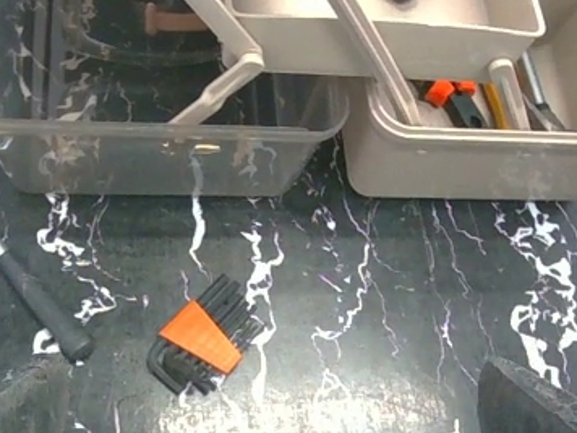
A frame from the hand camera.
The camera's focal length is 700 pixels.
Can you tell how far the small hammer at (0, 258) is from the camera?
a: 43.0 cm
b: 94.9 cm
c: 140.9 cm
d: 63.9 cm
a
What is the depth value of the translucent brown lid at (93, 88)?
a: 50.9 cm
b: 24.5 cm
a
Taking point (302, 31) as the reference, how far behind it is point (59, 98) in depth?
a: 20.7 cm
b: 8.8 cm
c: 31.7 cm
d: 13.5 cm
d
Please give distance of the small hammer at (0, 258) from point (482, 308).
a: 148.8 cm
b: 69.1 cm
c: 320.2 cm
d: 32.1 cm
d
Report the depth value at point (482, 308).
a: 95.6 cm
b: 367.4 cm
c: 48.8 cm
d: 187.5 cm
c
I'd like the distance from the camera to point (480, 164).
a: 195.5 cm
b: 22.0 cm
c: 94.3 cm
d: 45.5 cm
d
